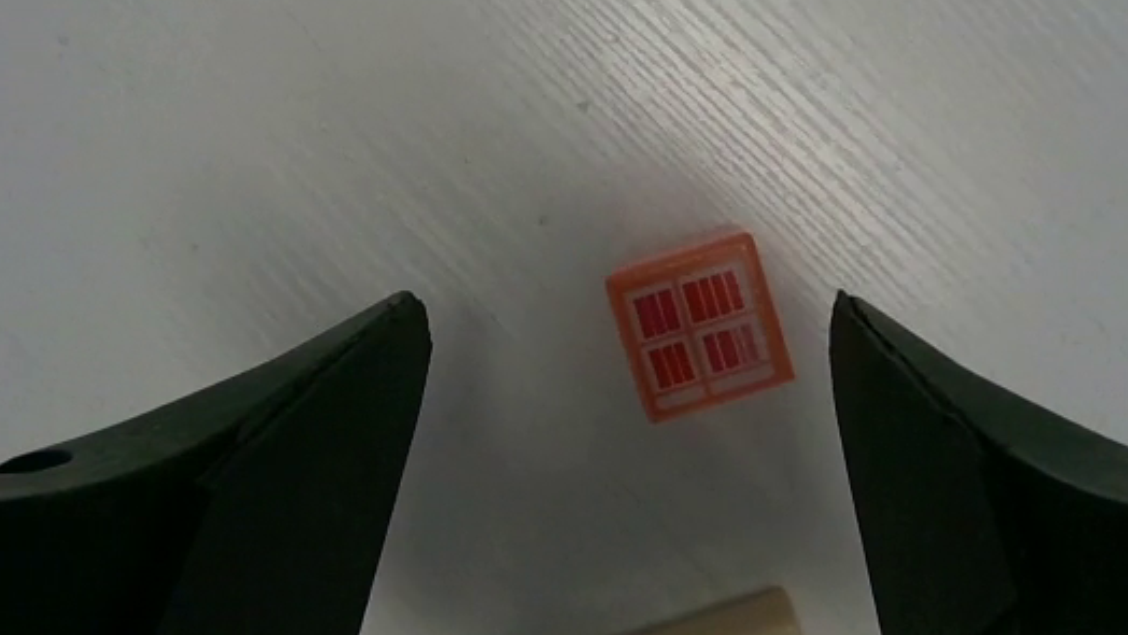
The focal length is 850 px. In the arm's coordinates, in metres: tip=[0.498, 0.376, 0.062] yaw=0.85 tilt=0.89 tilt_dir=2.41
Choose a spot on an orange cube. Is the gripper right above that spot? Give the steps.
Orange cube: at (694, 304)
Where the gripper would land: (629, 308)
Offset right in the picture: about 0.011 m
Offset up in the picture: about 0.001 m
Picture right, in the arm's axes = (cos(yaw), sin(yaw)) = (cos(0.85), sin(0.85)) = (0.660, 0.751)
Picture up, in the arm's axes = (-sin(yaw), cos(yaw)) = (-0.751, 0.660)
Move = offset right * picture right + offset up * picture up = 0.011 * (0.660, 0.751) + 0.001 * (-0.751, 0.660) = (0.007, 0.009) m
New position = tip + move = (0.498, 0.376) + (0.007, 0.009) = (0.505, 0.385) m
Distance to move = sqrt(0.007^2 + 0.009^2) = 0.011 m
Lined up (within 0.02 m)? 0.011 < 0.02, so yes
